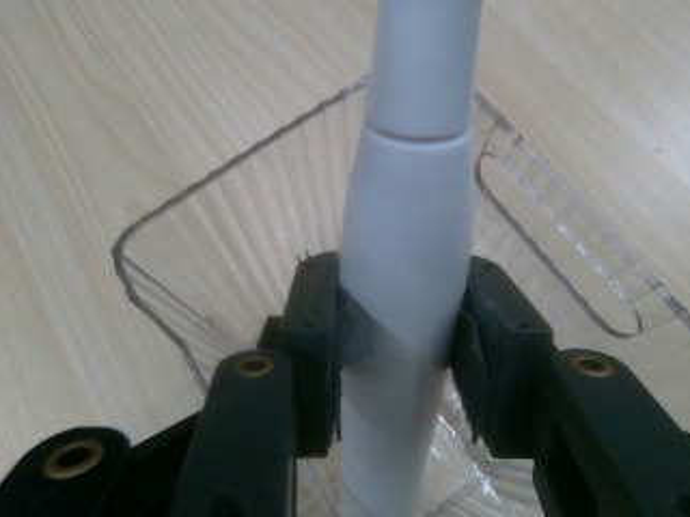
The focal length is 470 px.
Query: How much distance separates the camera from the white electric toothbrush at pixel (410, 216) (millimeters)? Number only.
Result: 78
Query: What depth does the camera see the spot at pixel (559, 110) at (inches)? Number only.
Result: 9.9
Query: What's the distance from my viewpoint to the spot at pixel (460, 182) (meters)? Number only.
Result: 0.078
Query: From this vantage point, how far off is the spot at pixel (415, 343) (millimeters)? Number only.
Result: 89
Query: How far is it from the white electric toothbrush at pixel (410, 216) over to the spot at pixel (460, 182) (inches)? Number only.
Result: 0.4
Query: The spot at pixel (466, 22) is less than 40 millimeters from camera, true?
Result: no
